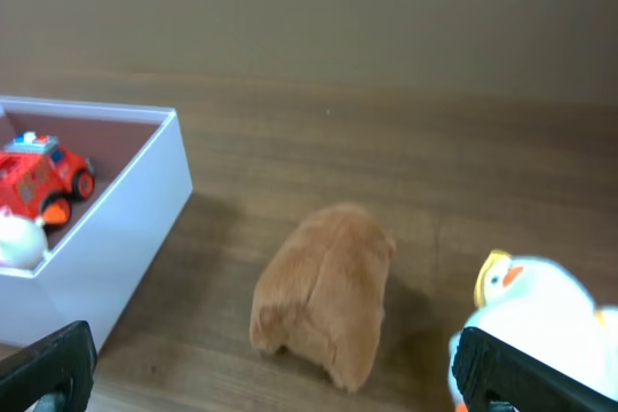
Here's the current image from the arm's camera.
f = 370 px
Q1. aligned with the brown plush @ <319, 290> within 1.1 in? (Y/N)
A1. N

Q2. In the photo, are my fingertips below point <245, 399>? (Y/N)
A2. N

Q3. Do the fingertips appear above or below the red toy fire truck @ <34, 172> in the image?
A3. below

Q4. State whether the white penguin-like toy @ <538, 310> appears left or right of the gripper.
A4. right

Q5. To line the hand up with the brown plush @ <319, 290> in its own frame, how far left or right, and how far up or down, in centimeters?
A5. 2.0 cm right, 5.4 cm down

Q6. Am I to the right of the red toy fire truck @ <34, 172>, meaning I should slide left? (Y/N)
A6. Y

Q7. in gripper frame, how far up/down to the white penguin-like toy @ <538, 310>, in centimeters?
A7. 5.4 cm down

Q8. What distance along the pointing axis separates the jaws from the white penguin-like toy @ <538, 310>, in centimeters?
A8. about 7.5 cm

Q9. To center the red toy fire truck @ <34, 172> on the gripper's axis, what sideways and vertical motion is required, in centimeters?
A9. 21.2 cm left, 3.4 cm down

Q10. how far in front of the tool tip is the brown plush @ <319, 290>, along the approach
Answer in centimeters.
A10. about 9.1 cm

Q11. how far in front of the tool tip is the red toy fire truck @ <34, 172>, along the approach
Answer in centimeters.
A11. about 22.5 cm

